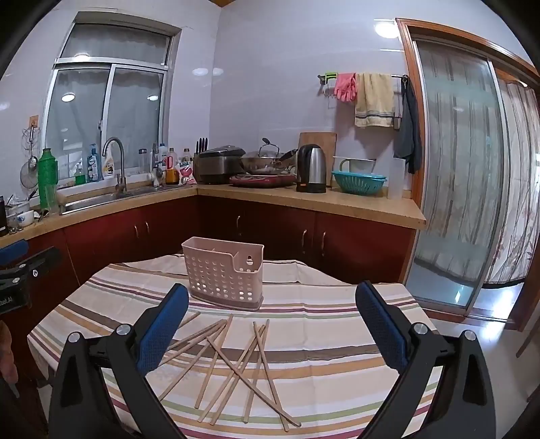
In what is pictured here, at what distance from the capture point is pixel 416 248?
124.4 centimetres

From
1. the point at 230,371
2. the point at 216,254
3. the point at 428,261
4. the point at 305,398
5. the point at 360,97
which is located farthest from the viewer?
the point at 428,261

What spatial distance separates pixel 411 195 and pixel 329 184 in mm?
523

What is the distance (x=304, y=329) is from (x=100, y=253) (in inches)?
35.61

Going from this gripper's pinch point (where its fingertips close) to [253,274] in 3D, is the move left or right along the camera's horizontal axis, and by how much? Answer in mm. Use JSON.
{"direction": "left", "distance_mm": 39}

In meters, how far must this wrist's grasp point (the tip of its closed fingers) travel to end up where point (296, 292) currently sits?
0.42

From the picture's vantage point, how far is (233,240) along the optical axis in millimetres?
1089

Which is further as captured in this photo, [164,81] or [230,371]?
[164,81]

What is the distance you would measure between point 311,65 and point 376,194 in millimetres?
1012

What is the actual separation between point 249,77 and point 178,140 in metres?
0.81

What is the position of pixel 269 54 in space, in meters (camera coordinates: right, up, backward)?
(-0.013, 1.400, -1.239)

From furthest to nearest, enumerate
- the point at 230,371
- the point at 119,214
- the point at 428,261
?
the point at 428,261, the point at 119,214, the point at 230,371

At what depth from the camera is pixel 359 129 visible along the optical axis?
1.09m

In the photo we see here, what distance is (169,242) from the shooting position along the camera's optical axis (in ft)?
3.43

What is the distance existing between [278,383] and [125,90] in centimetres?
204.8

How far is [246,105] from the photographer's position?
58.51 inches

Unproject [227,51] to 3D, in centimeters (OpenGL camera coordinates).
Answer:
(-42.2, 170.7, -143.4)

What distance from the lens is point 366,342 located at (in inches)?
13.74

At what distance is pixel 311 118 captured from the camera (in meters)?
1.24

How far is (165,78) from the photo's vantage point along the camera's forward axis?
1323 mm

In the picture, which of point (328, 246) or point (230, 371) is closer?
point (230, 371)

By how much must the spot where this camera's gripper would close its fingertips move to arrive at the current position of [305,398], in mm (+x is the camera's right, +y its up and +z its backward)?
(53, -233, -113)

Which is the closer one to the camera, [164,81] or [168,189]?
[168,189]

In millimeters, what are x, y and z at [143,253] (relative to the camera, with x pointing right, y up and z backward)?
(-650, -129, -906)

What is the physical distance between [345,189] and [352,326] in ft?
2.57

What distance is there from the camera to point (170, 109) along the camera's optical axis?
1379mm

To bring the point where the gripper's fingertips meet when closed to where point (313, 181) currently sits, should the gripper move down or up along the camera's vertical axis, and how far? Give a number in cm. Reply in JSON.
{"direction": "up", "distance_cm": 25.1}
